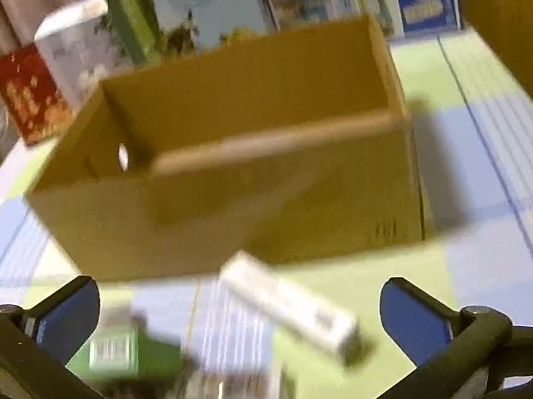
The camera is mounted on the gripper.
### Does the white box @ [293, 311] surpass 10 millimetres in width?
yes

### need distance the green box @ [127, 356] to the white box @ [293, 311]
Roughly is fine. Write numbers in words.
one hundred twenty-one millimetres

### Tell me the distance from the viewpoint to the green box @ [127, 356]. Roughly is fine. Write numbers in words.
three hundred millimetres

